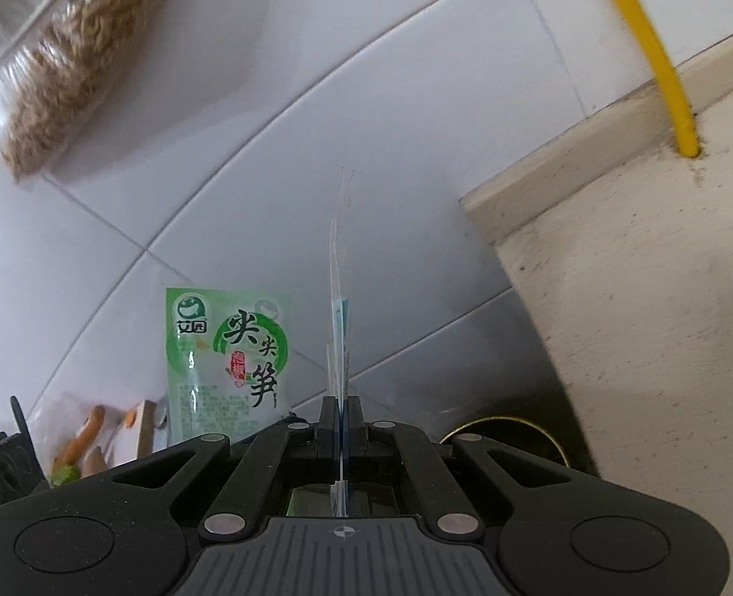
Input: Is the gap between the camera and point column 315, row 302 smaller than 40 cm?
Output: Yep
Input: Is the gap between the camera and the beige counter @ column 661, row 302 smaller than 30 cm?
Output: Yep
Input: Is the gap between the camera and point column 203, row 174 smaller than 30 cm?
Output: Yep
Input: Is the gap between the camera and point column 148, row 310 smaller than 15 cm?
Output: Nope
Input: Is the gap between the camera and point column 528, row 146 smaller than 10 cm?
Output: Nope
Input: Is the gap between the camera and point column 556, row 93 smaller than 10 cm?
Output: Nope
